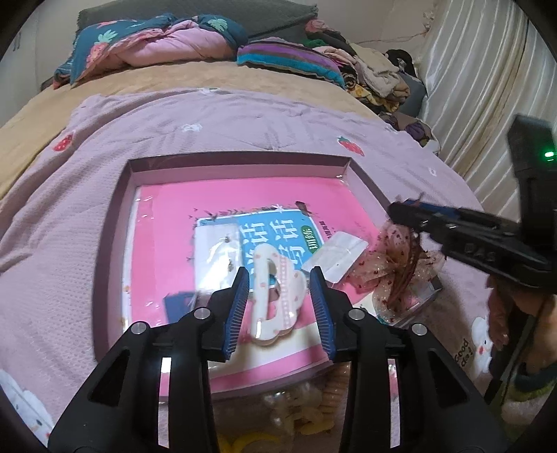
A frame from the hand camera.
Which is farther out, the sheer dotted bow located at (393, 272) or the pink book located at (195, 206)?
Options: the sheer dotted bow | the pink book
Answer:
the pink book
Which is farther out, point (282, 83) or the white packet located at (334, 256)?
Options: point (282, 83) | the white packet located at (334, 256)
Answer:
point (282, 83)
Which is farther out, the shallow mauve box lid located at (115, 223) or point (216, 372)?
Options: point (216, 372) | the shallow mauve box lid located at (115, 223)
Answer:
the shallow mauve box lid located at (115, 223)
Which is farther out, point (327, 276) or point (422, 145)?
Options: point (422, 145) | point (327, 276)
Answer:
point (422, 145)
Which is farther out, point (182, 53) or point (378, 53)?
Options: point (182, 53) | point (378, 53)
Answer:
point (378, 53)
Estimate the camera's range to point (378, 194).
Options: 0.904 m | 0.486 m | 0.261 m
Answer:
0.261 m
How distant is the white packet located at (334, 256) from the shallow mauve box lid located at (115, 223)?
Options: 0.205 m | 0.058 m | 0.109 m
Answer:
0.205 m
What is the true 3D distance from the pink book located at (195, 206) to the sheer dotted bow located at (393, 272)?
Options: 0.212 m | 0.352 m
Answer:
0.212 m
